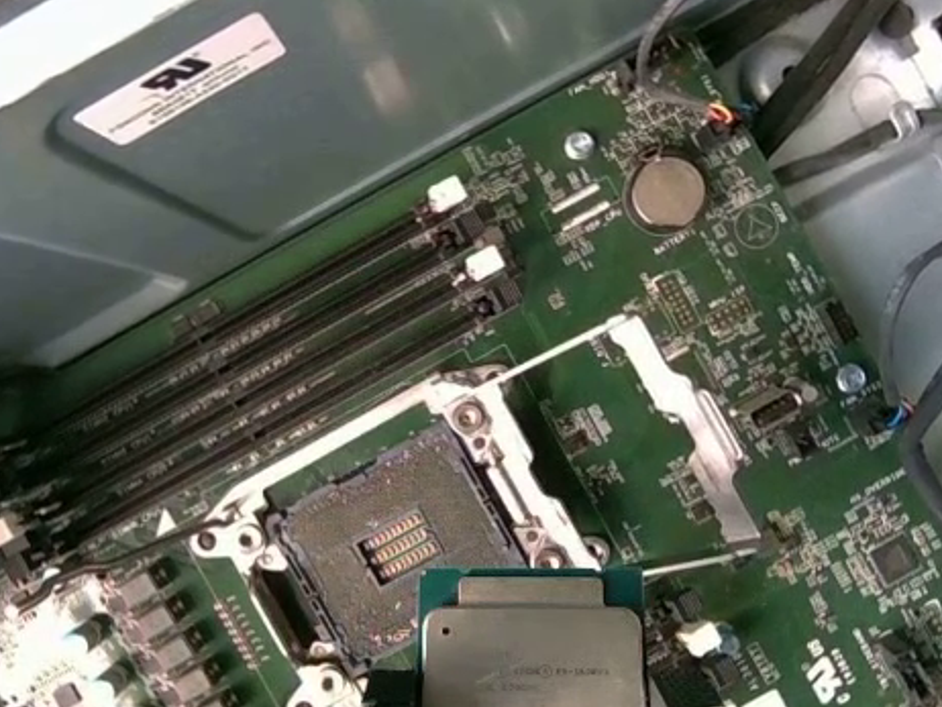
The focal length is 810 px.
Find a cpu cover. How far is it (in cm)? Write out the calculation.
Location: (690, 428)
Edges: (634, 319), (759, 538)
Apparent span = √((759 − 634)² + (538 − 319)²) = 252 px
Actual span ≈ 7.2 cm
Depth = focal length × actual span ÷ apparent span = 810 × 7.2 ÷ 252 = 23.1 cm
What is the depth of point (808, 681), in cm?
22.8
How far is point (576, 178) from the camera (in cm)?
22.6
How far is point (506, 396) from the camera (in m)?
0.227
